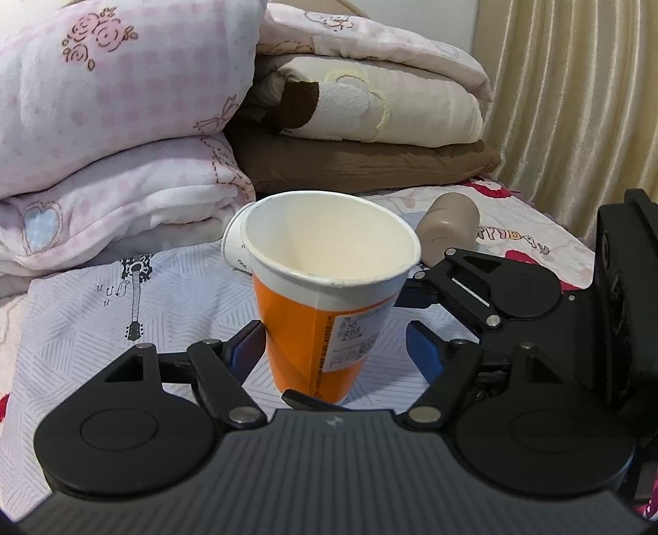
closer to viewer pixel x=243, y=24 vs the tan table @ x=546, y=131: No tan table in this image
farther from lens, pixel x=350, y=244 or pixel x=220, y=292: pixel x=220, y=292
quilted bedsheet (x, y): x=74, y=321
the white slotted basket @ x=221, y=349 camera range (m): Not found
